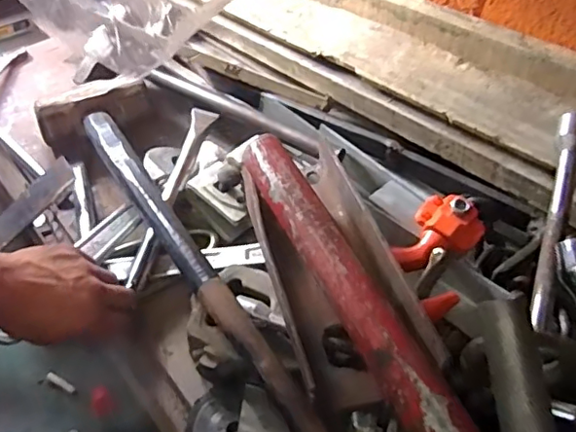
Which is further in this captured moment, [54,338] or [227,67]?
[227,67]

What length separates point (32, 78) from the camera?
2.872 feet

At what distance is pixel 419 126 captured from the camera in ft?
2.125

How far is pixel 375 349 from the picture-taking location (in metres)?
0.434

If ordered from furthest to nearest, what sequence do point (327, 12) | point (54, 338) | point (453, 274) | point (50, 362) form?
point (327, 12) → point (50, 362) → point (453, 274) → point (54, 338)

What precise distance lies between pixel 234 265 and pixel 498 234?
264mm

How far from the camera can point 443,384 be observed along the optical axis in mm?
418

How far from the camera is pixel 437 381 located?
41.6cm

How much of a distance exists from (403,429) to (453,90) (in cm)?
35.6

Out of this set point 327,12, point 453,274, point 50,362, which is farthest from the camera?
point 327,12

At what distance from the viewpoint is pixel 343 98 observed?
2.336ft

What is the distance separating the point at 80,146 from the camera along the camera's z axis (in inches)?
29.00

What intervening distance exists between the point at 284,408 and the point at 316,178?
0.932 feet

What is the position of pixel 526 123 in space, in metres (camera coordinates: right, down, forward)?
(0.225, -0.091, 0.586)

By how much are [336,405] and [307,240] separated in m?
0.132

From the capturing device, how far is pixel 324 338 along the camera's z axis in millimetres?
510

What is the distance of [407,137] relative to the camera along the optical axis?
0.672 meters

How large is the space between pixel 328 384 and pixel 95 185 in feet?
1.387

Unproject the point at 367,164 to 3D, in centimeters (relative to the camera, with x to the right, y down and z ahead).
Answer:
(8.7, -6.0, 67.4)

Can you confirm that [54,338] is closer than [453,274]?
Yes

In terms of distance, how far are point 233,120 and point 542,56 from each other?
34.6cm

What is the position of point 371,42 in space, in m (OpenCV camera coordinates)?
(0.095, -0.207, 0.688)

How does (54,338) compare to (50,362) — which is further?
(50,362)
